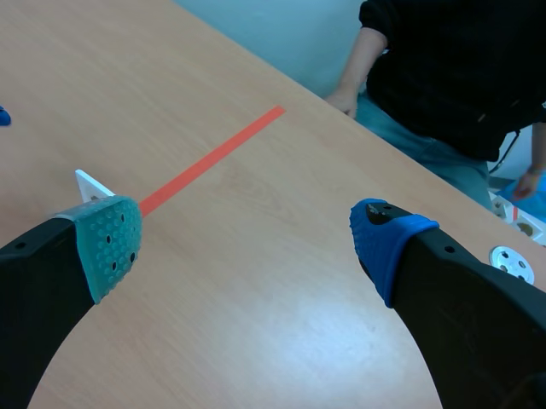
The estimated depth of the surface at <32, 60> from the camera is 516 mm.
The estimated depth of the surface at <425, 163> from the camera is 886 mm.
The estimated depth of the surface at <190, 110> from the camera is 543 mm.
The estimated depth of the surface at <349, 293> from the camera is 431 mm.
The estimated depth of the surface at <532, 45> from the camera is 662 mm.
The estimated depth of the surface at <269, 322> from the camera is 383 mm.
